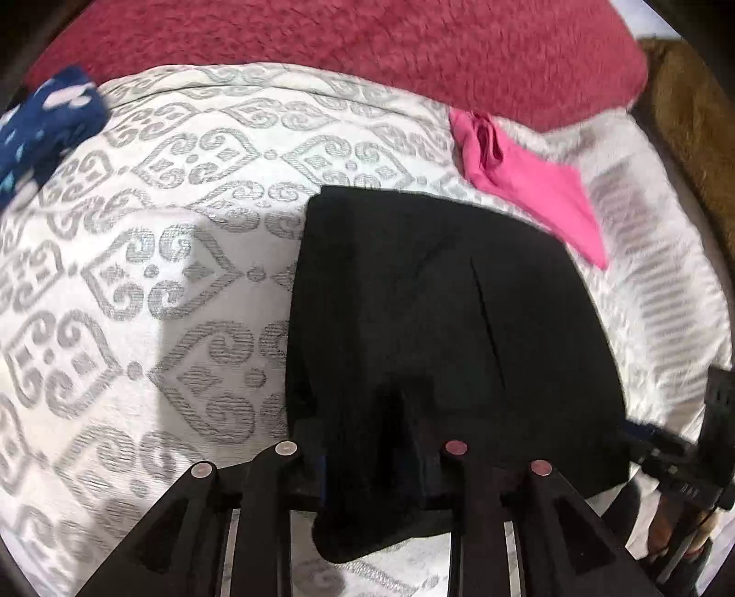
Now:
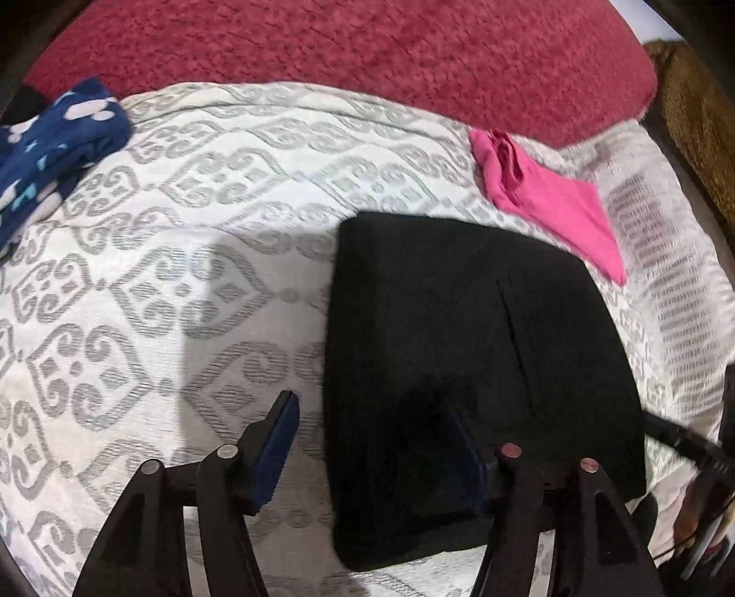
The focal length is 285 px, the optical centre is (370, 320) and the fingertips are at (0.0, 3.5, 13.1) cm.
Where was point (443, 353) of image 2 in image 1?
[414, 331]
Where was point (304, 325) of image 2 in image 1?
[270, 303]
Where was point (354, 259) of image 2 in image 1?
[320, 235]
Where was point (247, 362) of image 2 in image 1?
[212, 342]
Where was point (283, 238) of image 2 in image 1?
[251, 216]
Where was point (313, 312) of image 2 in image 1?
[279, 290]
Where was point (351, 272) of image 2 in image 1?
[317, 248]
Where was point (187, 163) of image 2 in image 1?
[160, 144]
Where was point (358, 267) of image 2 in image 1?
[324, 242]
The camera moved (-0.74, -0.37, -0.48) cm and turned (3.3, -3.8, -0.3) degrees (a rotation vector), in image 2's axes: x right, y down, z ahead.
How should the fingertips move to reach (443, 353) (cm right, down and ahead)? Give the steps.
Match in image 1: (414, 331)
Lens distortion: too large to triangulate
Estimated depth ≈ 15.0 cm
Right of the camera ≈ 4.0 cm
Down from the camera ≈ 1.8 cm
Offset = (right, down, depth) − fingertips = (4.0, 1.8, 15.0) − (0.0, 3.5, 13.1) = (4.0, -1.7, 1.9) cm
If I closed now, would that point be between the fingertips? no
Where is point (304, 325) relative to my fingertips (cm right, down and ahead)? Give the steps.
Match in image 1: (270, 303)
Lens distortion: too large to triangulate
Estimated depth ≈ 15.6 cm
Right of the camera = (x − centre x) × depth ÷ focal length = (304 − 370) × 15.6 ÷ 285 = -3.6 cm
Down from the camera = (y − centre y) × depth ÷ focal length = (325 − 320) × 15.6 ÷ 285 = 0.3 cm
Offset = (right, down, depth) − fingertips = (-3.6, 0.3, 15.6) − (0.0, 3.5, 13.1) = (-3.6, -3.2, 2.5) cm
If I closed now, would that point be between the fingertips? no
